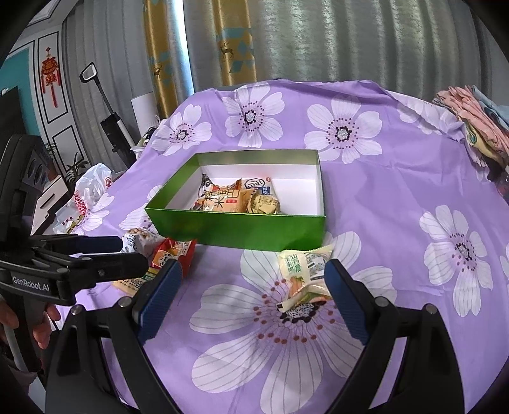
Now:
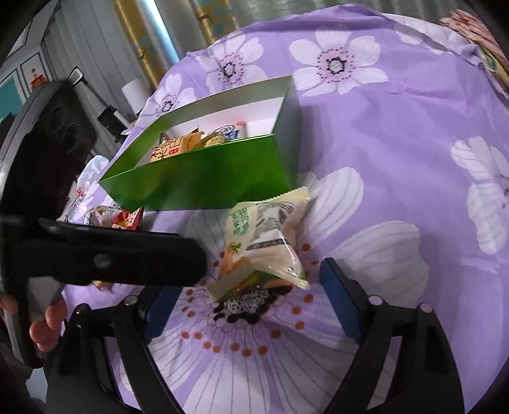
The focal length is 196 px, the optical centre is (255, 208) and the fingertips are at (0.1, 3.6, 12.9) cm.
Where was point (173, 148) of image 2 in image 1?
[230, 198]
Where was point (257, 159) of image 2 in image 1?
[308, 226]
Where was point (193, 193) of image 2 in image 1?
[245, 239]
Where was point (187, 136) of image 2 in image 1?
[242, 190]
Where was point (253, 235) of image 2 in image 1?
[309, 272]
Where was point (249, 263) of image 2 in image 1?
[307, 288]
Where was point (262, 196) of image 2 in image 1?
[303, 247]
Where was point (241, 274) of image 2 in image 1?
[301, 295]
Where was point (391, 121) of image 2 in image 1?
[381, 195]
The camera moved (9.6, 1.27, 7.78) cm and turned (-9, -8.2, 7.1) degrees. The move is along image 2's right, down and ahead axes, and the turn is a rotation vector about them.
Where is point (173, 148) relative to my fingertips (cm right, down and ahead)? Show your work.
Same point in image 1: (230, 198)
Lens distortion: too large to triangulate
Depth ≈ 20.6 cm
Right of the camera ≈ -9.6 cm
Down from the camera ≈ -6.9 cm
Offset = (right, down, depth) - fingertips = (-9.6, -6.9, 20.6) - (0.1, 3.6, 12.9) = (-9.7, -10.5, 7.7) cm
Is that point where the fingertips would close? no
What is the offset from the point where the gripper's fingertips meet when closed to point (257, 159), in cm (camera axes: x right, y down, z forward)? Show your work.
Same point in image 1: (308, 226)
Lens distortion: small
Corrected for the turn = (308, 226) rotated by (9, 8.2, -7.1) degrees = (340, 186)
Disparity in x = 340 - 257 = 83 px
Pixels from centre = 340 - 255 = 85 px
Depth = (focal length × move right - pixels from centre × move ahead) / disparity = (196 × 9.6 - 85 × 7.78) / 83 = (1881.6 - 661.3) / 83 = 1220.3 / 83 = 14.7 cm
Right of the camera = (x - centre x) × depth / focal length = (257 - 255) × 14.7 / 196 = 0.1 cm
Down from the camera = (y - centre y) × depth / focal length = (159 - 208) × 14.7 / 196 = -3.7 cm
Offset = (right, down, depth) - fingertips = (0.1, -3.7, 14.7) - (0.1, 3.6, 12.9) = (0.0, -7.3, 1.8) cm
Is that point where the fingertips would close? no
